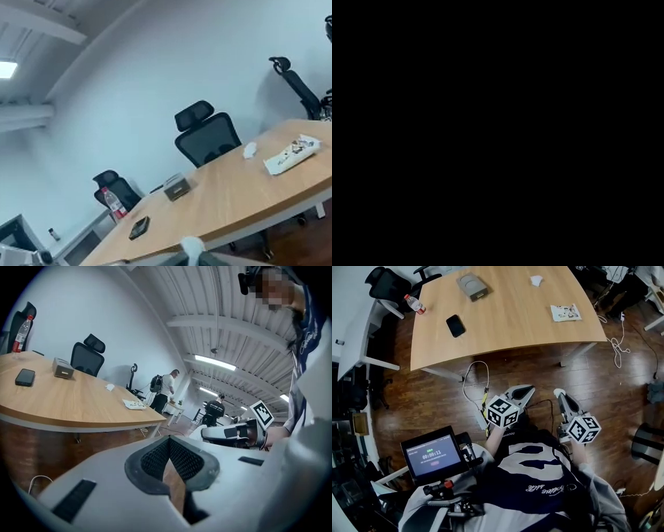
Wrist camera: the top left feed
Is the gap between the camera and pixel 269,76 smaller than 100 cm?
no
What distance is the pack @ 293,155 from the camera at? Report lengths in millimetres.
It's about 400 mm away.
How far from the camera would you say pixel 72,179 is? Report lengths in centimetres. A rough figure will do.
Around 257 cm.
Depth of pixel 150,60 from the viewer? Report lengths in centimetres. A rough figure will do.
Estimated at 202 cm.
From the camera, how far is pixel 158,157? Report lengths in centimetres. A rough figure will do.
Maybe 210 cm.
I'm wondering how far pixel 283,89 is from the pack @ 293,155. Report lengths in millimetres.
They're about 1575 mm apart.
